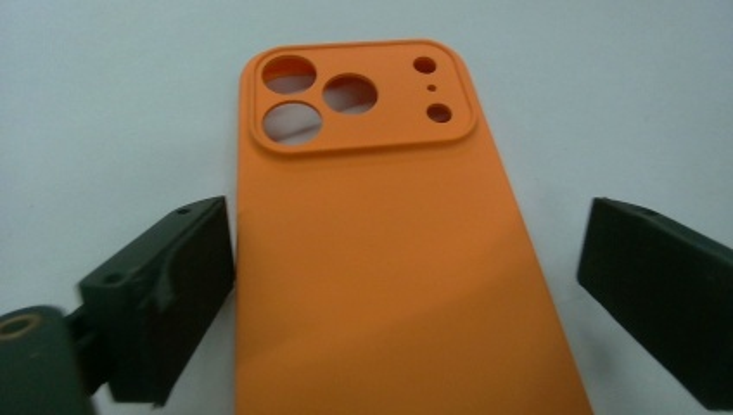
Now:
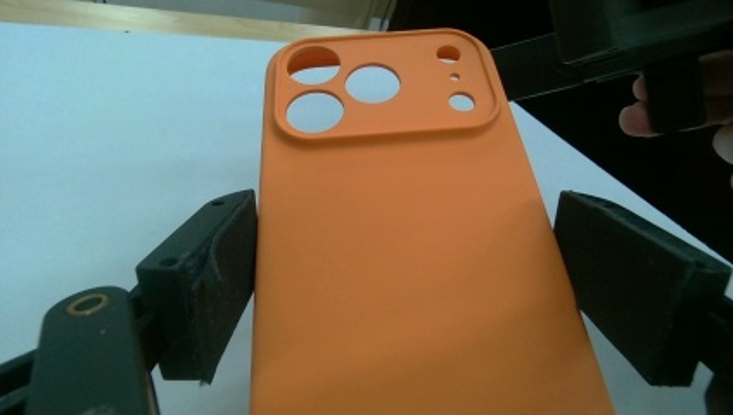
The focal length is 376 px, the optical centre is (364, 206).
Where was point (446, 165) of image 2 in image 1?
moved
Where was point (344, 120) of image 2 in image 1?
moved
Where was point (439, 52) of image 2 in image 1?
moved
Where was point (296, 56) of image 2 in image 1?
moved
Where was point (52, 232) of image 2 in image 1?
[171, 132]
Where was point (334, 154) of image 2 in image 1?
moved
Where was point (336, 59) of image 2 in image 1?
moved
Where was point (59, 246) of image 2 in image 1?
[183, 149]
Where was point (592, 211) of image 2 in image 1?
on the gripper
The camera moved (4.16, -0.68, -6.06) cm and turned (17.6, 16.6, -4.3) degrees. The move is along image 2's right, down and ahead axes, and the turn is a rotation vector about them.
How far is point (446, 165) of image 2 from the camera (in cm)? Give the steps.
In image 1: it moved, so can't triangulate
Estimated depth ≈ 9.0 cm
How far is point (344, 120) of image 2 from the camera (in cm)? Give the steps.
In image 1: it moved, so can't triangulate
Estimated depth ≈ 9.5 cm
